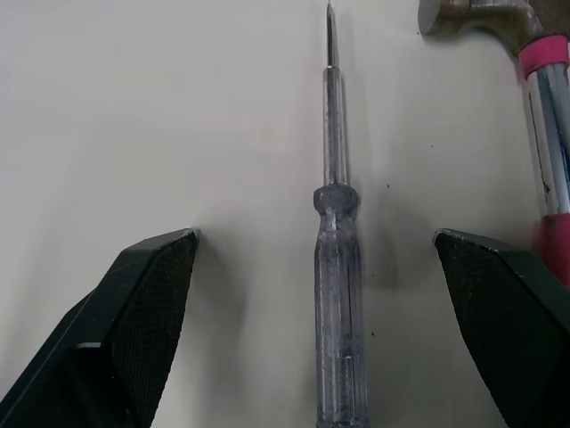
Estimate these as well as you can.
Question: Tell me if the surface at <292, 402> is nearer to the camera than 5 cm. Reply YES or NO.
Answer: NO

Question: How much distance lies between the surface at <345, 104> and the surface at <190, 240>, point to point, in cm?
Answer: approximately 6.2 cm

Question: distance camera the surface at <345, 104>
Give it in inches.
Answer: approximately 4.3 in

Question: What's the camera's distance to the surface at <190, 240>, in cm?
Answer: approximately 9.6 cm

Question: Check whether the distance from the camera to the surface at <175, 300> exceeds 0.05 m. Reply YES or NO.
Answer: YES

